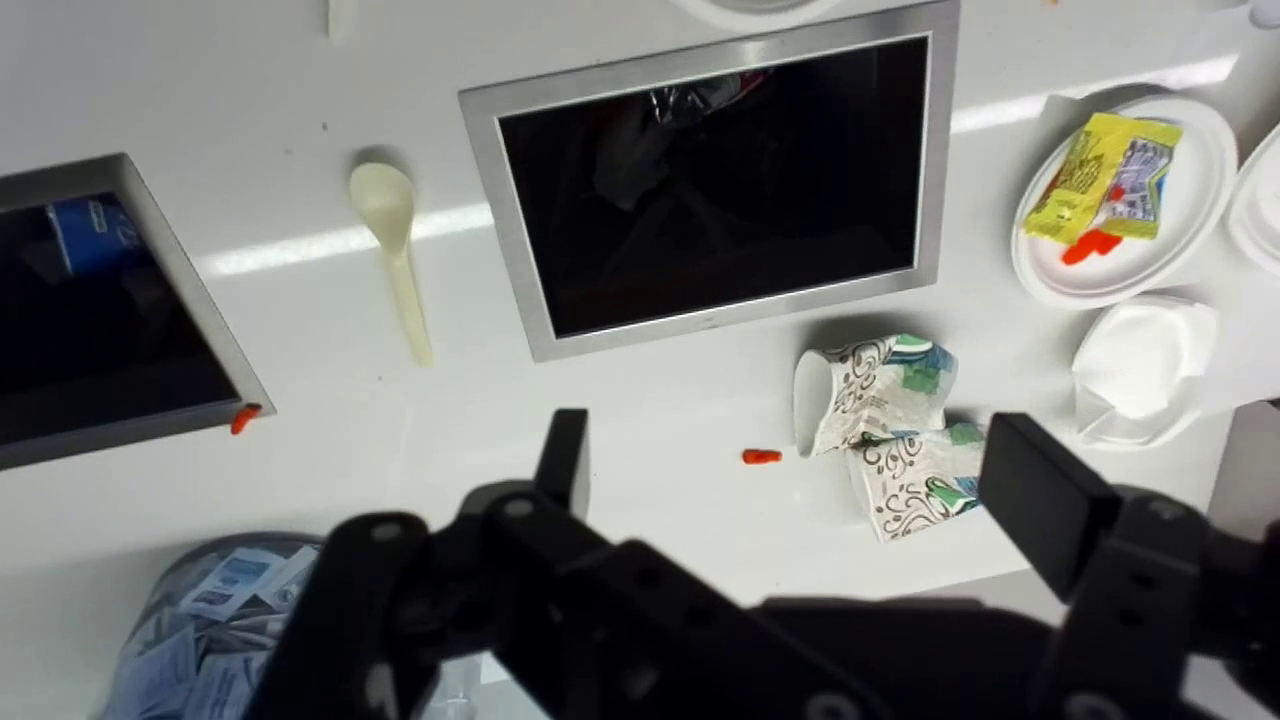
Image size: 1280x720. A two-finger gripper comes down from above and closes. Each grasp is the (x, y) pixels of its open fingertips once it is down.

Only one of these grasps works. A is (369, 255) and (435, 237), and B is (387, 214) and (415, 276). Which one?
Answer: A

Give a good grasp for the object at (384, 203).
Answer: [[369, 259], [433, 247]]

